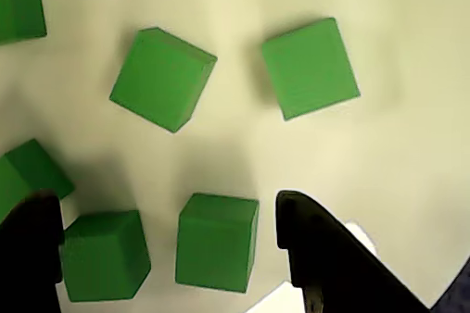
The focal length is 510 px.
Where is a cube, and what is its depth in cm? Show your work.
Position in the image: (217, 228)
Edge pixels: (178, 238), (254, 246)
Span in the image = √((254 − 178)² + (246 − 238)²) = 76 px
Actual span ≈ 2.2 cm
Distance = focal length × actual span / span in the image = 510 × 2.2 / 76 = 14.8 cm
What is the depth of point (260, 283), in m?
0.162
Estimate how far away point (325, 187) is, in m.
0.155
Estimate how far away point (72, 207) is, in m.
0.171
